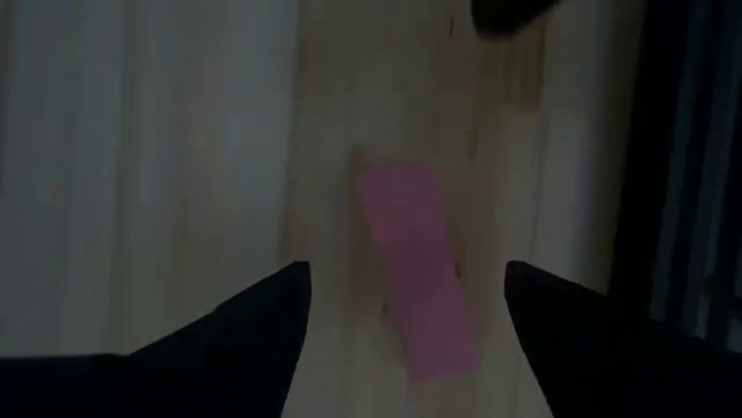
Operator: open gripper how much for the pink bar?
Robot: 2.4 centimeters or so.
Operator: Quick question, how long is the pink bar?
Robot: I'd guess 7.7 centimeters.
